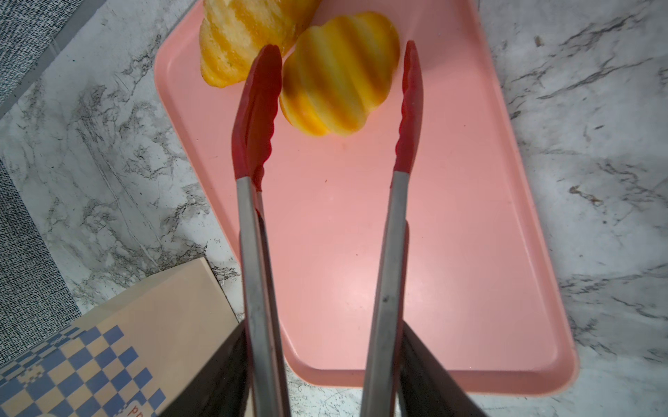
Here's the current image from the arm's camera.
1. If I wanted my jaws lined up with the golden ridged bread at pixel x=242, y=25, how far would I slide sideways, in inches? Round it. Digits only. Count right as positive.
-2
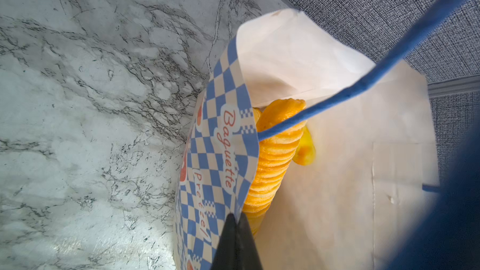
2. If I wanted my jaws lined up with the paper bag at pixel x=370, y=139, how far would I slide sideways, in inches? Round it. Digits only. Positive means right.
+6
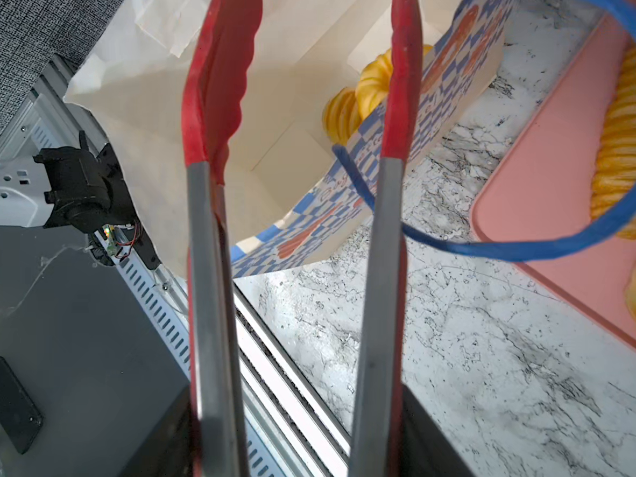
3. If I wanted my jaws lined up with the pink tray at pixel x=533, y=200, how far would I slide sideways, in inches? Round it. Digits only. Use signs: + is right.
+10
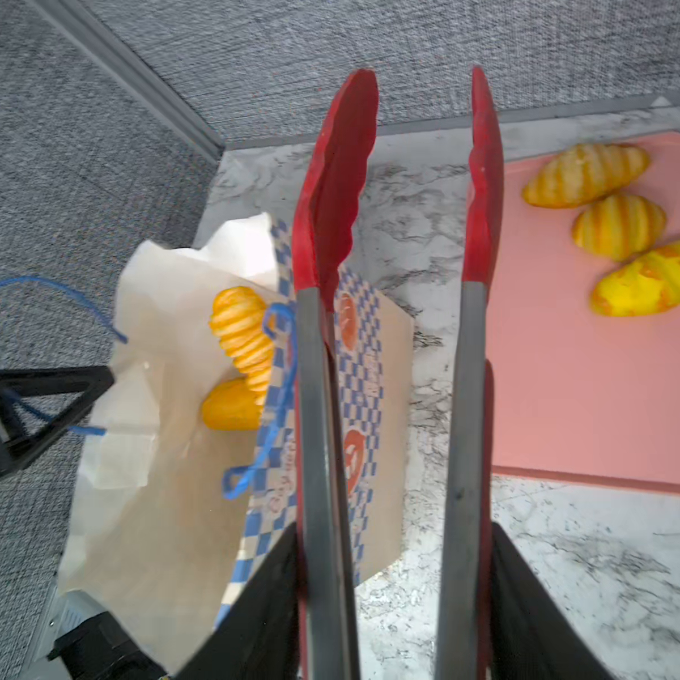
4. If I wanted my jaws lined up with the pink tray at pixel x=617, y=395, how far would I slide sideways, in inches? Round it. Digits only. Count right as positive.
+9
